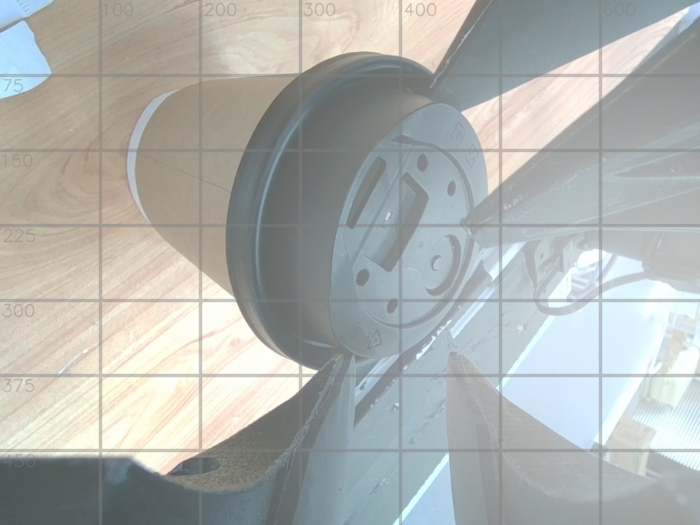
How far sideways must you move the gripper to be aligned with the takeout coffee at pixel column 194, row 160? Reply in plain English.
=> Maybe 5.6 centimetres left.
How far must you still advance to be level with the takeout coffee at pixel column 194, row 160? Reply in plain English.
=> The takeout coffee at pixel column 194, row 160: 3.9 centimetres.
